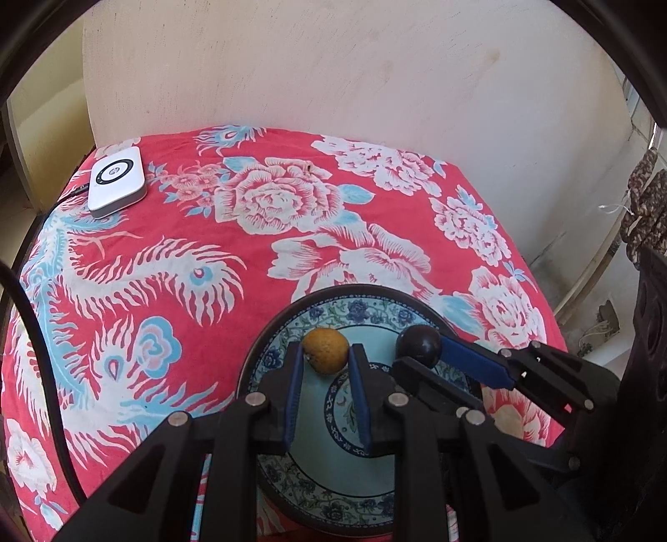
> depth of point <154, 371>
Roughly is fine. Tell me briefly.
The depth at point <154, 371> is 4 in.
> For this image, determine the depth of point <430, 188>. Roughly is fine. Tell me briefly.
Along the camera's viewing axis, point <430, 188> is 11 in out.
> What's the camera depth reading for point <365, 392>? Roughly is fine. Tell me briefly.
Point <365, 392> lies at roughly 3 in from the camera.
> What's the range from the camera to point <267, 270>? Roughly is fine. Tell me briefly.
In camera coordinates, point <267, 270> has a depth of 7 in.
> depth of point <275, 283>
Roughly is fine. Tell me briefly.
Point <275, 283> sits 6 in from the camera.
> Is point <379, 79> farther from the camera than point <166, 101>?
Yes
